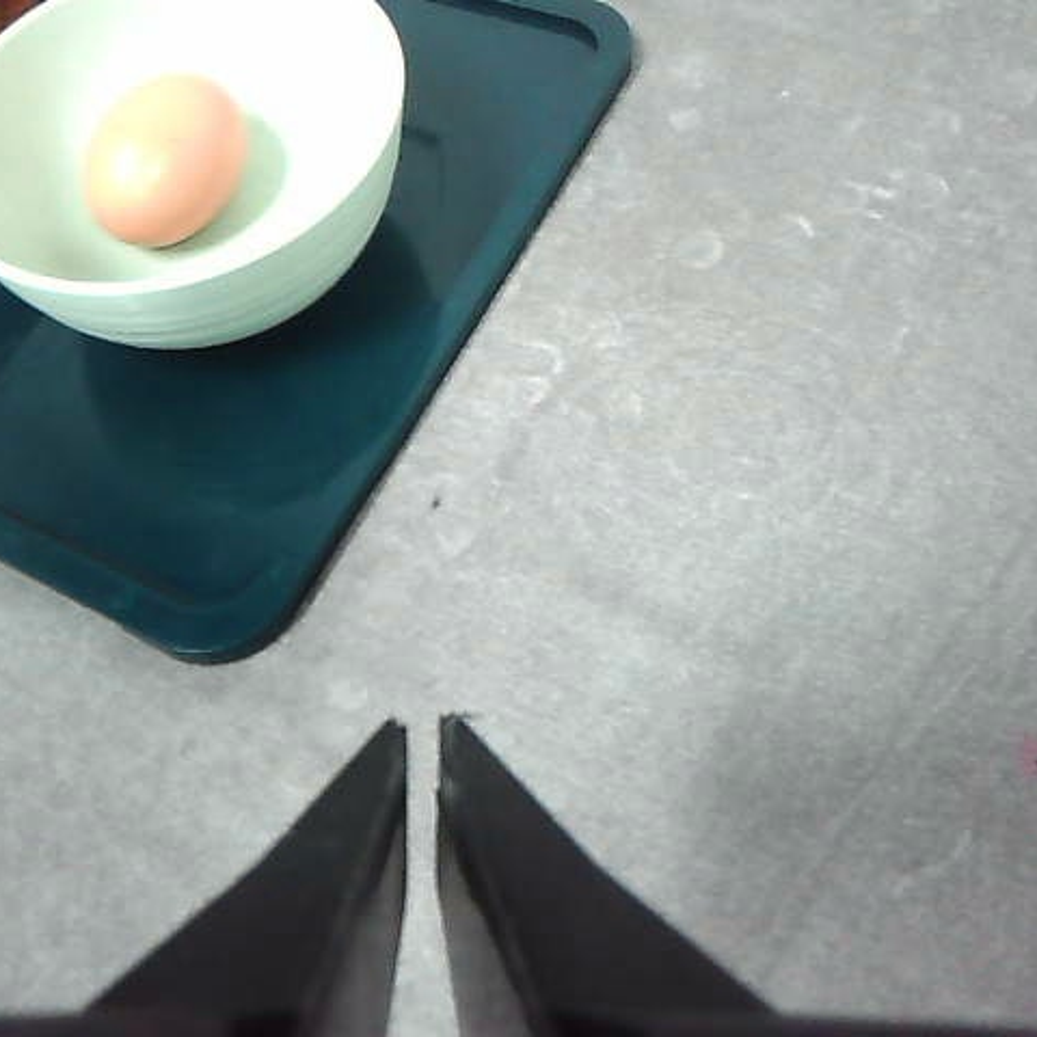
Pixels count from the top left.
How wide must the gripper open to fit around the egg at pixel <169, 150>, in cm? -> Around 5.5 cm across.
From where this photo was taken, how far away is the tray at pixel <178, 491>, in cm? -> Somewhere near 28.1 cm.
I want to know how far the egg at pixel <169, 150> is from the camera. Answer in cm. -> Looks like 29.3 cm.
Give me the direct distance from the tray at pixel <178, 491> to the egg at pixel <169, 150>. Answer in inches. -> About 4.1 in, straight-line.
